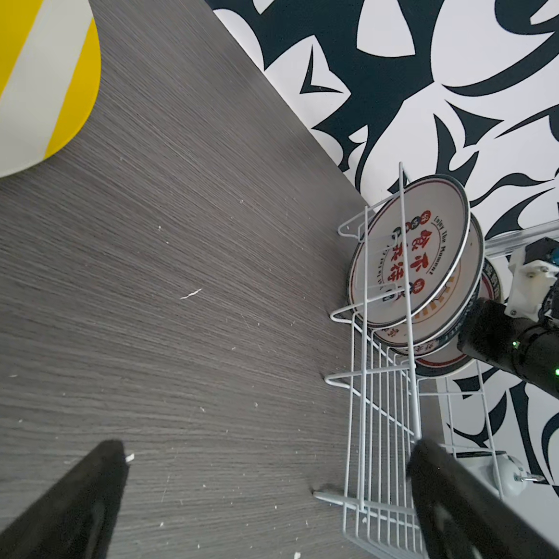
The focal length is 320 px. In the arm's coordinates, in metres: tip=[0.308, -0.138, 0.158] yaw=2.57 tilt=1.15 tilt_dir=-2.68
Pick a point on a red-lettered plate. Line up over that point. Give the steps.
Red-lettered plate: pixel (436, 197)
Spot straight below the gripper: (69, 449)
Gap right in the picture ≈ 0.314 m
Gap up in the picture ≈ 0.264 m
Picture right, in the arm's axes = (cos(yaw), sin(yaw)) = (cos(2.57), sin(2.57)) = (-0.841, 0.541)
Picture up, in the arm's axes = (-sin(yaw), cos(yaw)) = (-0.541, -0.841)
Move = gap right × picture right + gap up × picture up = 0.314 × (-0.841, 0.541) + 0.264 × (-0.541, -0.841) = (-0.407, -0.052) m
Goal = tip + move = (0.308, -0.138) + (-0.407, -0.052) = (-0.099, -0.190) m
Distance to move = √((-0.407)² + (-0.052)²) = 0.410 m
Lined up to begin with (within 0.02 m)? 0.410 ≥ 0.02, so no
